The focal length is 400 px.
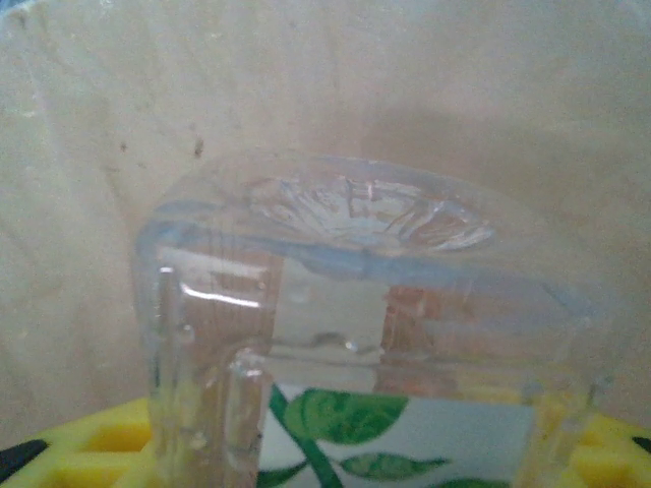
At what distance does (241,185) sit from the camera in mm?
135

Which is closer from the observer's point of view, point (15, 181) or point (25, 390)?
point (15, 181)

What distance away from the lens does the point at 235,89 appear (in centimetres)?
11.1

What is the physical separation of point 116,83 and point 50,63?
1.5 cm

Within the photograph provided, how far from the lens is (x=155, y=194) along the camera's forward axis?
0.142 meters

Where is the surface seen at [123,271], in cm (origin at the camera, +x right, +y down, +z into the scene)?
(-8.4, 1.0, 16.4)

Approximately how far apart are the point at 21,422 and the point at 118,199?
0.351 feet

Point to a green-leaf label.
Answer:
[346, 418]

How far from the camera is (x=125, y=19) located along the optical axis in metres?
0.097

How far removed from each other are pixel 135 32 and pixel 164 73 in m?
0.012

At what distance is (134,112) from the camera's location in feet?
0.384

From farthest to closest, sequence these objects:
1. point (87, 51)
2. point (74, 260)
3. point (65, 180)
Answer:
point (74, 260) → point (65, 180) → point (87, 51)

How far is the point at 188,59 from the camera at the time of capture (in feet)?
0.342

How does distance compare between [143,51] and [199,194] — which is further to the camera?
[199,194]

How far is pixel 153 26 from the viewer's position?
0.320 feet

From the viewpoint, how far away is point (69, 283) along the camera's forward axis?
0.152m

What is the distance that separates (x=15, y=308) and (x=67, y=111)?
0.255ft

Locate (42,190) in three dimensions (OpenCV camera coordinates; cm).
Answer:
(-9.2, -1.9, 12.7)
